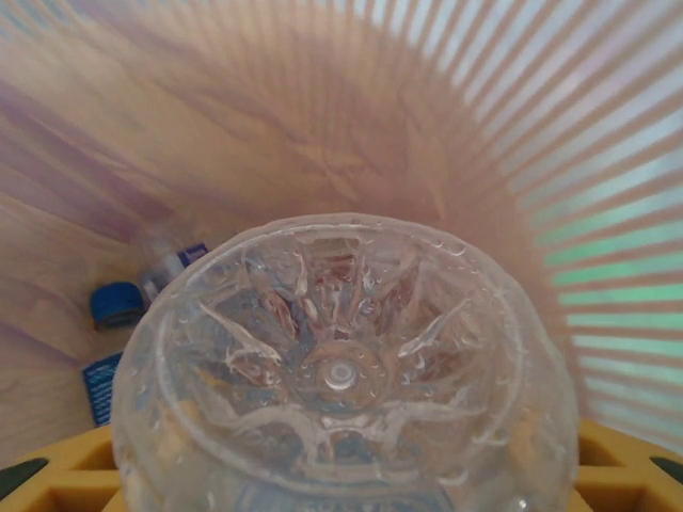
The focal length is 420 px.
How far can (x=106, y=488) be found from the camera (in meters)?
0.06

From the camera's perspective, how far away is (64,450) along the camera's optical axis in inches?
2.63

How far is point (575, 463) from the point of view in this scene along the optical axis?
0.206ft

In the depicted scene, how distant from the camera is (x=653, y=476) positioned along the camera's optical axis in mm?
57

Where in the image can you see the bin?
(480, 107)

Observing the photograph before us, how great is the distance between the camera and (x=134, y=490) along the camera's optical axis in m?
0.06

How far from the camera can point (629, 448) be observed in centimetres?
6.4

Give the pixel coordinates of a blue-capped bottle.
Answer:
[136, 296]

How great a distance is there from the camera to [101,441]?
69mm

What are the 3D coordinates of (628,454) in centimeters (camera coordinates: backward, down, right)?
(-6.3, 3.0, 4.4)

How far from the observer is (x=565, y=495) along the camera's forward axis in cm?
5.6

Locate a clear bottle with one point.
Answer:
(342, 363)
